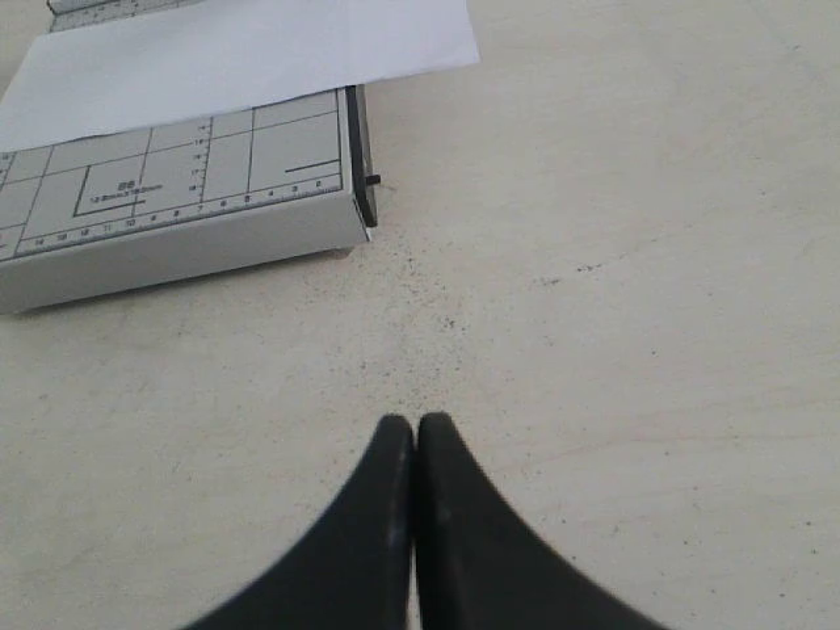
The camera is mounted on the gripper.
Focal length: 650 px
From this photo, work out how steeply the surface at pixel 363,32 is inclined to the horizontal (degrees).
~22 degrees
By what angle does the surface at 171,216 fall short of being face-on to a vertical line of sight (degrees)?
~1 degree
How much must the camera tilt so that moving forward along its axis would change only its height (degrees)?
~36 degrees
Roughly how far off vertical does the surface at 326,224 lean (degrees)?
~0 degrees
